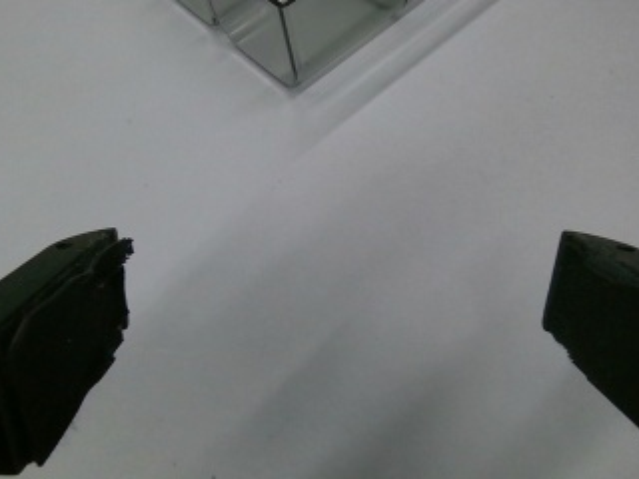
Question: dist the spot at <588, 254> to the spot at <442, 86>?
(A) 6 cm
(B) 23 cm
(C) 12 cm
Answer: C

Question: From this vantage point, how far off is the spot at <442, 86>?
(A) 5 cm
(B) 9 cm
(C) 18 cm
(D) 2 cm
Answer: C

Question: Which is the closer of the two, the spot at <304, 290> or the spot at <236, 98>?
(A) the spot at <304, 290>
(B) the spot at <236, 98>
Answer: A

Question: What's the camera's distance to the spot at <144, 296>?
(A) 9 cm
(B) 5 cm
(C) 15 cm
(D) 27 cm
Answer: C

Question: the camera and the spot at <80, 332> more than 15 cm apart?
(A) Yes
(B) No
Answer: B

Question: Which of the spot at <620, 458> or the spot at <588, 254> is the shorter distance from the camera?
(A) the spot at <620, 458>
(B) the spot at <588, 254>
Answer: B

